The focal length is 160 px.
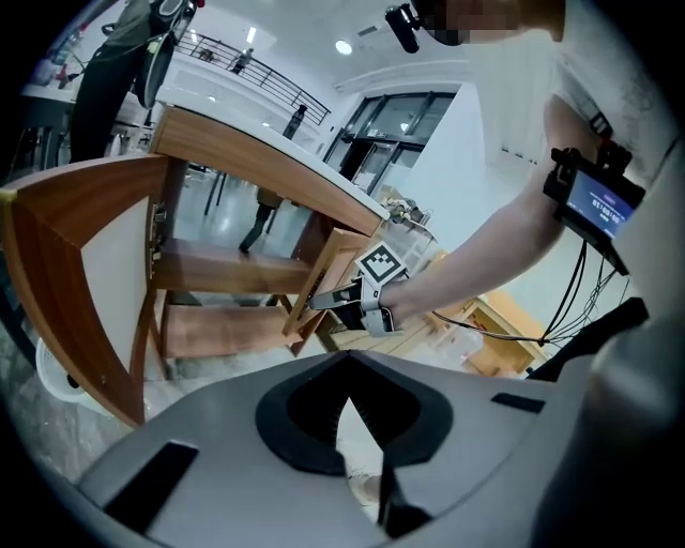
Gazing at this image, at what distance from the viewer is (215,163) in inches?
7.27

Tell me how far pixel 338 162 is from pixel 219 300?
448.2 centimetres

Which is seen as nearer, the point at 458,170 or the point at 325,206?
the point at 325,206

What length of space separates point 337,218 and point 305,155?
0.170 meters

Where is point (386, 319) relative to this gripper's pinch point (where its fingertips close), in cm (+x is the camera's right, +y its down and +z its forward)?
(6.6, 2.9, 16.6)

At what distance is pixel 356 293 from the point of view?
285 mm

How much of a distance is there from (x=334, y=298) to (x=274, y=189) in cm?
23.4

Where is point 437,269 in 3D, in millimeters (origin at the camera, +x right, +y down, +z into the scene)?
(152, -6, 247)

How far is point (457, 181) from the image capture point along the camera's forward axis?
2024mm

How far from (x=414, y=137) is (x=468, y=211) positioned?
221.1 centimetres

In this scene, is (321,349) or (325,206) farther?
(321,349)

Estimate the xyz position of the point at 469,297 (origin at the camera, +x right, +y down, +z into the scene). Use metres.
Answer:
(0.203, 0.040, 0.225)

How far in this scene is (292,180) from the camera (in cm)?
27.9

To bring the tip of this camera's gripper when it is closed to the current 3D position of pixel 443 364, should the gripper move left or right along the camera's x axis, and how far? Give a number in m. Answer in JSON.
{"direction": "right", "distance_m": 0.947}

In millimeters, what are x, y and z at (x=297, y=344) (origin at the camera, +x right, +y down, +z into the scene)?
(-240, 356, 750)

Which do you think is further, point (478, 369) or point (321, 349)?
point (478, 369)

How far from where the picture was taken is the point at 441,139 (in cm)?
216.7

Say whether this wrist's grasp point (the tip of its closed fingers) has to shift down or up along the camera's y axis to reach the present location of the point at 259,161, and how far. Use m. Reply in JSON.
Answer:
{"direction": "up", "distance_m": 0.244}

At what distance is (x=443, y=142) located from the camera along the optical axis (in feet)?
7.036

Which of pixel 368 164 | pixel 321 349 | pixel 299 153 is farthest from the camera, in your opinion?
pixel 368 164

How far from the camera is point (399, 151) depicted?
305.8 cm

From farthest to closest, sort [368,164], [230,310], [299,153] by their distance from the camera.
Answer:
[368,164], [230,310], [299,153]

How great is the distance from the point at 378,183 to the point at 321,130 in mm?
3095

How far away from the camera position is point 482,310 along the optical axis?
135.3 centimetres

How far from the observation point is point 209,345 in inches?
17.36

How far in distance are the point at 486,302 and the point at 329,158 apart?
477.3 cm

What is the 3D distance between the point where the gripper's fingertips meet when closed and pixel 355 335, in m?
0.951
